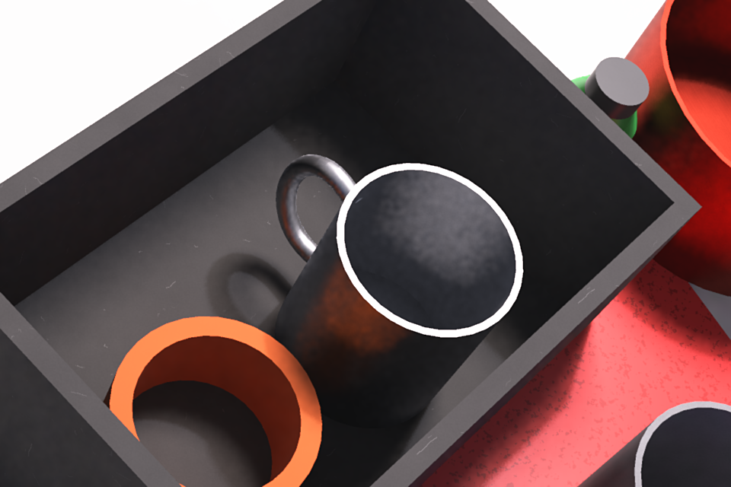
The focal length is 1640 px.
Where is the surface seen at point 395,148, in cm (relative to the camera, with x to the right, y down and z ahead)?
(1.6, -5.1, 88.2)

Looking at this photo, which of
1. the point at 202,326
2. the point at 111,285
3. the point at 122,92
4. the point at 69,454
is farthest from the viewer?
the point at 122,92

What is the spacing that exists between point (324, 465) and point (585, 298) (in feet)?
0.49

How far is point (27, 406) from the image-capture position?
2.140ft

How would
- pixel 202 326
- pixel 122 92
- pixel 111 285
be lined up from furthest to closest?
pixel 122 92 > pixel 111 285 > pixel 202 326

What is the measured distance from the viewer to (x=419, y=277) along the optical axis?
2.693 feet

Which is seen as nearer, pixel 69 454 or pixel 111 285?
pixel 69 454

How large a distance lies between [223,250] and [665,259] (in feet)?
0.82

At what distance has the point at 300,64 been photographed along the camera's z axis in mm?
817

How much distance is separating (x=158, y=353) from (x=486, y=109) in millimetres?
215

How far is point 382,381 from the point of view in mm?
749

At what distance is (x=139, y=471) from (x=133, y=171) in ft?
0.57

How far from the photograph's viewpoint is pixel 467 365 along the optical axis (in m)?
0.83

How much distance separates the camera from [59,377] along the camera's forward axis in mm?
626

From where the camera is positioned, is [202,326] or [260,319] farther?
[260,319]

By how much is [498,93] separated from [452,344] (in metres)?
0.15

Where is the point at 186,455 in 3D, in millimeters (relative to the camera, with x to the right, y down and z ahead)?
(-83, 98, 756)

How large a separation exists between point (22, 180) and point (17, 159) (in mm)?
149

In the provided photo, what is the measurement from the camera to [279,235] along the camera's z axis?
83.1 cm

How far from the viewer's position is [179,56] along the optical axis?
0.87 meters

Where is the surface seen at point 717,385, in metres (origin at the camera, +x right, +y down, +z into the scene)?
(0.188, 0.076, 0.877)

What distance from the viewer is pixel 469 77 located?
0.82 metres

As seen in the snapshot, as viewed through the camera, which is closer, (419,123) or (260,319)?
(260,319)
